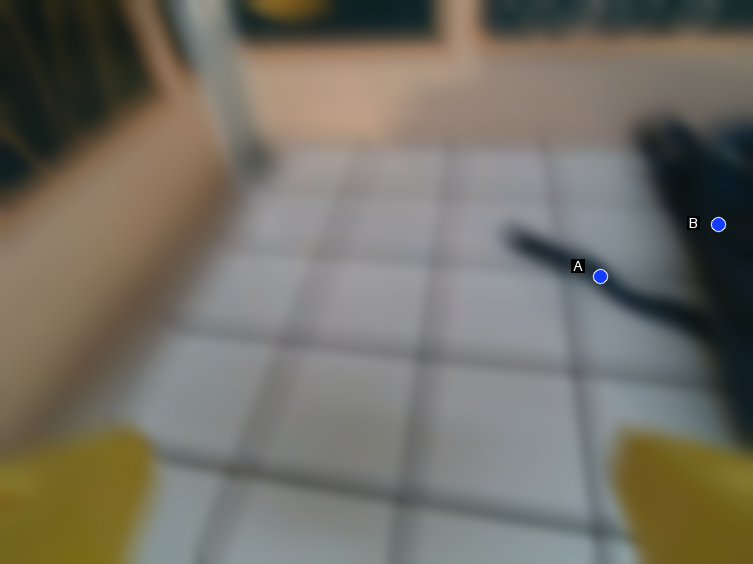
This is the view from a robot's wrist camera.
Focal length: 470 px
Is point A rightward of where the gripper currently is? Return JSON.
{"answer": true}
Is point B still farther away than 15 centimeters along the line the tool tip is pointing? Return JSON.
{"answer": true}
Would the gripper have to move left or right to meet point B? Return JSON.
{"answer": "right"}
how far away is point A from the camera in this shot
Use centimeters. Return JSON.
{"answer_cm": 35.3}
